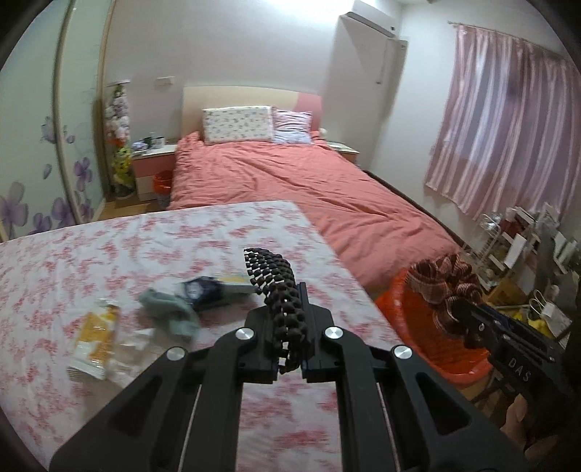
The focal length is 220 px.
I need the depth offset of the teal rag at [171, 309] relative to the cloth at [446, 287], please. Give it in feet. 0.2 feet
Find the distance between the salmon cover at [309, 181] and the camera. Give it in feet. 4.5 feet
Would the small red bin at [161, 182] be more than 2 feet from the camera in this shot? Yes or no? Yes
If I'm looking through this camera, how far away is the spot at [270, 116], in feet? 6.4 feet
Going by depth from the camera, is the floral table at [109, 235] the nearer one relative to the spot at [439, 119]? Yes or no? Yes
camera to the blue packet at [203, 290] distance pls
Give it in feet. 0.9 feet
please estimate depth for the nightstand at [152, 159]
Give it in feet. 5.2 feet
